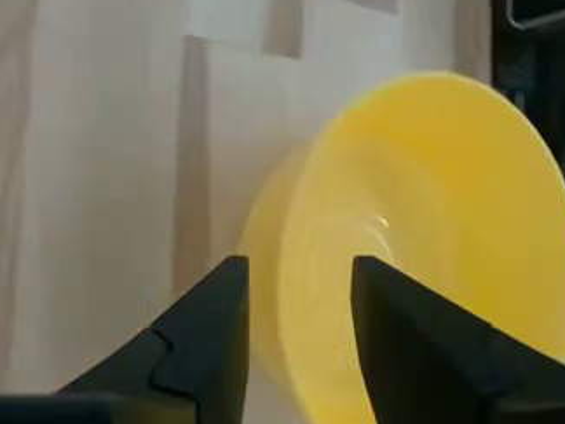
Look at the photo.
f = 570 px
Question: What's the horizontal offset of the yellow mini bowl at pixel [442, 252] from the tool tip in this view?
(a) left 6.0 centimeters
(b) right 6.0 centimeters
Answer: b

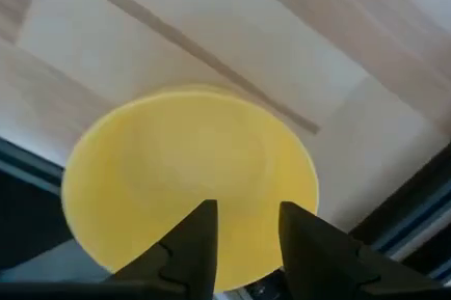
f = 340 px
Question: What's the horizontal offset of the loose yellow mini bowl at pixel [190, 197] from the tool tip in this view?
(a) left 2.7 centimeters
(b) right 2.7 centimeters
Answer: a

